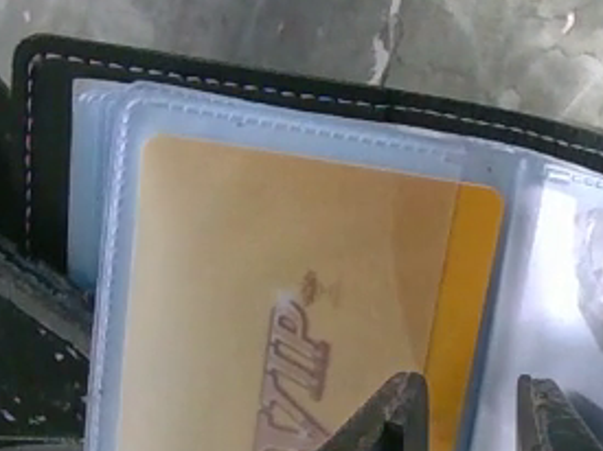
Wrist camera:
Find the distance between point (112, 134) and the camera.
Depth: 154 mm.

How far away from the viewer does point (25, 309) sit?
I'd estimate 157 mm.

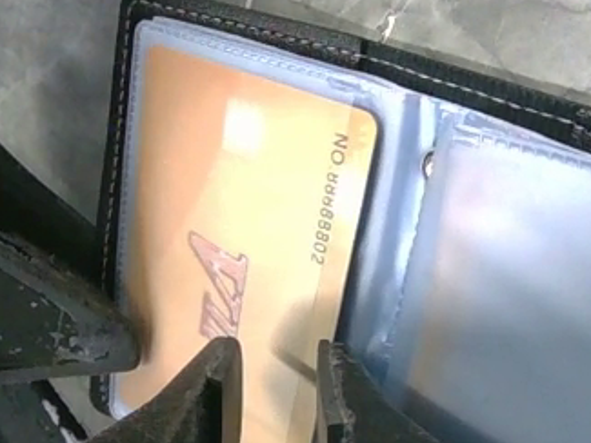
Find the distance between point (128, 186) and the camera.
Depth: 175 mm.

How far away from the viewer does point (284, 431) sit?
I'd estimate 161 mm.

